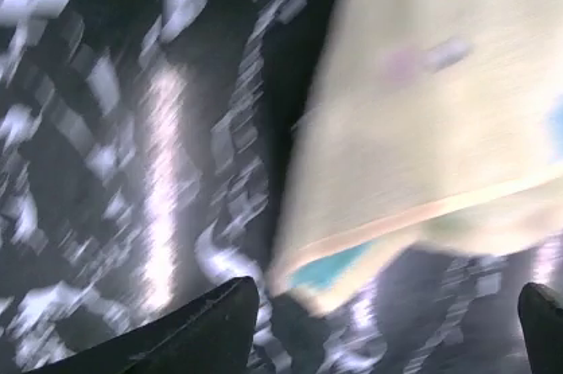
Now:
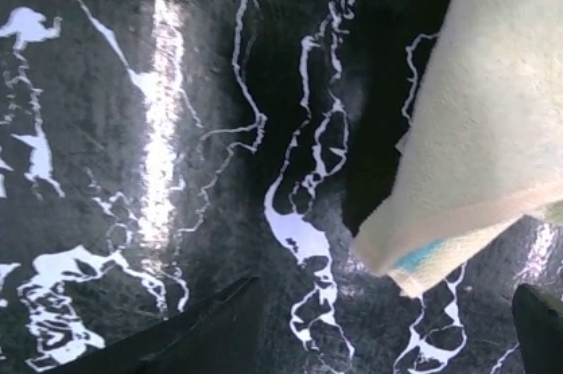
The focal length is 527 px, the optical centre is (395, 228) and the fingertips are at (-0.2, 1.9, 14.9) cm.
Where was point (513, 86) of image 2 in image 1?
[359, 146]
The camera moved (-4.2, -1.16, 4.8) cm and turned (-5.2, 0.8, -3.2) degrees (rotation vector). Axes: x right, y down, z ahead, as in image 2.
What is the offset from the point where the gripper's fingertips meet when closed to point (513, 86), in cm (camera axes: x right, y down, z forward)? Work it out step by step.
Match in image 1: (359, 146)
Lens distortion: small
Without the rotation = (359, 146) rotated by (5.2, -0.8, 3.2) degrees = (357, 94)
Shift in x = 357 − 513 = -156 px
Pixels from centre = 357 − 395 = -38 px
Depth = (focal length × move right − pixels from centre × move ahead) ÷ shift = (527 × (-4.2) − (-38) × 4.8) ÷ (-156) = (-2213.4 − (-182.4)) ÷ (-156) = -2031 ÷ (-156) = 13.0 cm
Right of the camera = (x − centre x) × depth ÷ focal length = (513 − 395) × 13.0 ÷ 527 = 2.9 cm
Down from the camera = (y − centre y) × depth ÷ focal length = (86 − 228) × 13.0 ÷ 527 = -3.5 cm
Offset = (right, down, depth) − fingertips = (2.9, -3.5, 13.0) − (-0.2, 1.9, 14.9) = (3.1, -5.4, -1.9) cm
Between the fingers? no
